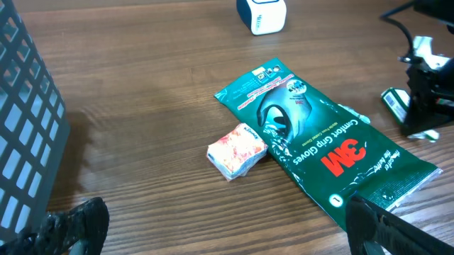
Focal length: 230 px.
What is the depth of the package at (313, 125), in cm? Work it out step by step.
Physical size: about 30.1 cm
Opposite edges: (254, 69), (397, 204)
Size in the image = sqrt((397 - 254)^2 + (204 - 69)^2) = 197 px
Depth = focal length * physical size / size in the image = 230 * 30.1 / 197 = 35.1 cm
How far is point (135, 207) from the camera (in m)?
0.284
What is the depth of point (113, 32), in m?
0.506
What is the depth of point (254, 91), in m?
0.401
